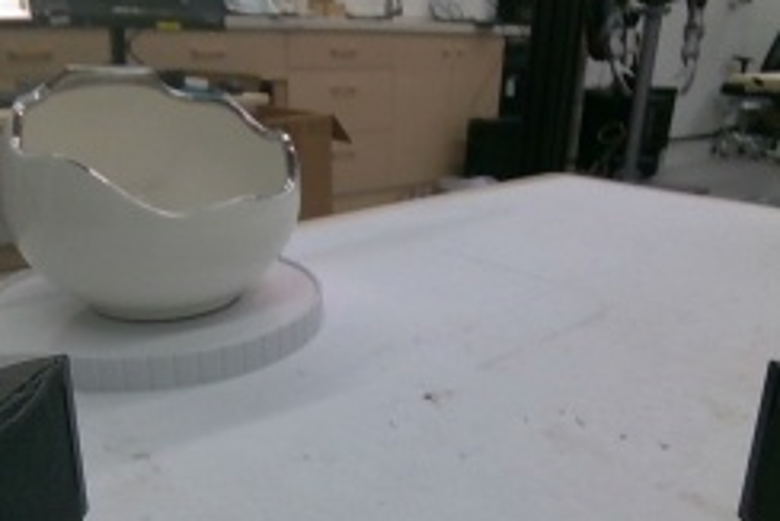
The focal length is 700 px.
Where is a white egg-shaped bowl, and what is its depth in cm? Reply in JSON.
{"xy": [145, 177], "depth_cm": 35.9}
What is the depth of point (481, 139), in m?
3.391
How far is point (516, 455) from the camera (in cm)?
24.8
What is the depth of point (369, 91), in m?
3.093
